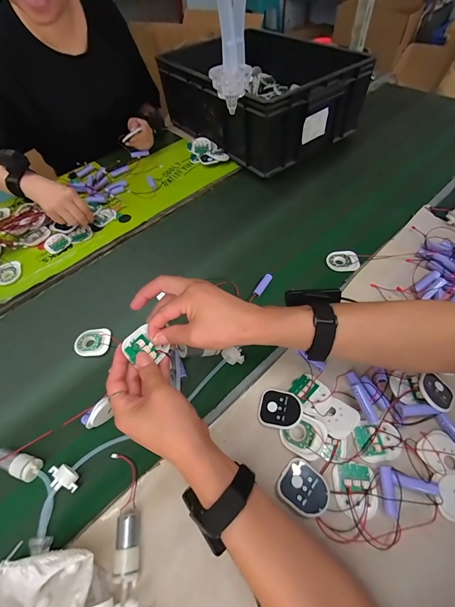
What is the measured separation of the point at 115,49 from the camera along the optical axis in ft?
2.68

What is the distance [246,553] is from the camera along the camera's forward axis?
0.871ft

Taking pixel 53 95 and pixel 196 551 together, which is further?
pixel 53 95

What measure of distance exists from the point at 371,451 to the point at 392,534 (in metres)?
0.08

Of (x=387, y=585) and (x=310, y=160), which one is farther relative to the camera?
(x=310, y=160)

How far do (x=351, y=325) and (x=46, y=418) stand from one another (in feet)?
1.47

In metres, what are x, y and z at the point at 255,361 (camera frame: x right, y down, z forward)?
(0.043, 0.089, 0.457)

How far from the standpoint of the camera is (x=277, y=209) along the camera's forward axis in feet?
2.37

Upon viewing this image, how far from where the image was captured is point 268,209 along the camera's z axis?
2.380ft

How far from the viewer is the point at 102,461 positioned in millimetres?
412

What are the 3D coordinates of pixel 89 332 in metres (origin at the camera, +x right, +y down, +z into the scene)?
(-0.238, 0.050, 0.514)

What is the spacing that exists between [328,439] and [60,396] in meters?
0.40

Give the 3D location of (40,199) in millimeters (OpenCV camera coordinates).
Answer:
(-379, -211, 603)

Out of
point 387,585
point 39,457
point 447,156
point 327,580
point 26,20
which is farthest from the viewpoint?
point 447,156

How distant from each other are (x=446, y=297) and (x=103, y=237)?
2.219ft

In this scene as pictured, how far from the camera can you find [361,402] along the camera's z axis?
1.307ft

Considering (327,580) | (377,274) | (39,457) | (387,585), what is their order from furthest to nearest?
(377,274)
(39,457)
(387,585)
(327,580)

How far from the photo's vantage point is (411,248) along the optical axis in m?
0.56

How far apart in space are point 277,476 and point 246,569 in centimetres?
11.6

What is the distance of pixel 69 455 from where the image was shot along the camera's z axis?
1.341 ft

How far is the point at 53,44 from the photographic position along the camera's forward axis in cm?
74.3

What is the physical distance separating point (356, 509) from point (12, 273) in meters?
0.70

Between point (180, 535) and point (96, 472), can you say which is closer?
point (180, 535)
